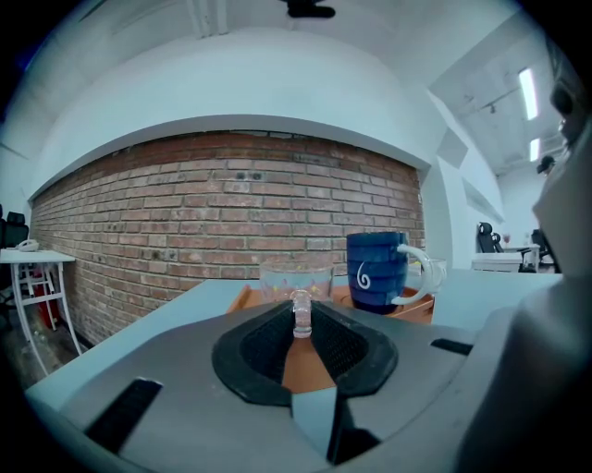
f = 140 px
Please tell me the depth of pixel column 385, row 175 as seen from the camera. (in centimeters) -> 71.4 centimeters
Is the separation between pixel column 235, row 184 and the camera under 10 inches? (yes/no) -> no
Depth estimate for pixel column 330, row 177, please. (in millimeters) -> 636 millimeters
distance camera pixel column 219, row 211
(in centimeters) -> 52.6 centimeters
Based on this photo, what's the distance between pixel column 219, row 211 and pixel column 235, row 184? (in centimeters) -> 13.2 centimeters
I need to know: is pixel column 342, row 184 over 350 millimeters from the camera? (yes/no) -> yes
